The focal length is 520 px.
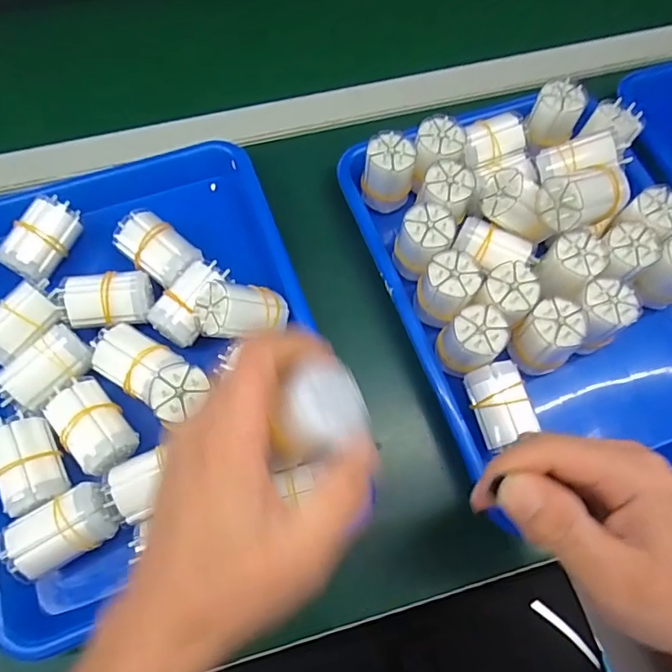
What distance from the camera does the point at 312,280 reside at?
0.453m

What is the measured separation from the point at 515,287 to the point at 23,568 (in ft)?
1.192

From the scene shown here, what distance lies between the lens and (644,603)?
0.215m

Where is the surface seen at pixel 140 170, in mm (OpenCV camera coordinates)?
(-161, -136, 433)

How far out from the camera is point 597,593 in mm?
218

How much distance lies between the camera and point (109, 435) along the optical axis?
0.342 metres

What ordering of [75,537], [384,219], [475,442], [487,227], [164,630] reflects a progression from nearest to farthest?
[164,630], [75,537], [475,442], [487,227], [384,219]

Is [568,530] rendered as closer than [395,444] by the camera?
Yes

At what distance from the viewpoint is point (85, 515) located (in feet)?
1.048

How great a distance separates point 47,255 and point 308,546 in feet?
1.039

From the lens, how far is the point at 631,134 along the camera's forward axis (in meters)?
0.414

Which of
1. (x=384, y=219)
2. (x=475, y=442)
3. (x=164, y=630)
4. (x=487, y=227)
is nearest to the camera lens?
(x=164, y=630)

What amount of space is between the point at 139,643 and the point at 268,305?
0.222 metres

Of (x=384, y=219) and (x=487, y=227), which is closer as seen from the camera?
(x=487, y=227)

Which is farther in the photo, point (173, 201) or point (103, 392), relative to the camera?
point (173, 201)

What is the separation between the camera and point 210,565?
0.665 feet

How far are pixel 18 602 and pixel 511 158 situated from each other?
1.583 ft

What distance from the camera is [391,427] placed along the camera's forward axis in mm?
395

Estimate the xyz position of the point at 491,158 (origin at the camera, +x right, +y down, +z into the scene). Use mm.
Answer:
(130, -149, 440)

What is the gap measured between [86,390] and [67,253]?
12.1cm

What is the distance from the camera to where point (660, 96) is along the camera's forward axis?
63.6 cm

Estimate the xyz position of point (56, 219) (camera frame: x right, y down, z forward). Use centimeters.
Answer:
(-21.4, -8.9, 40.3)

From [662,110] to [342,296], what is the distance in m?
0.505
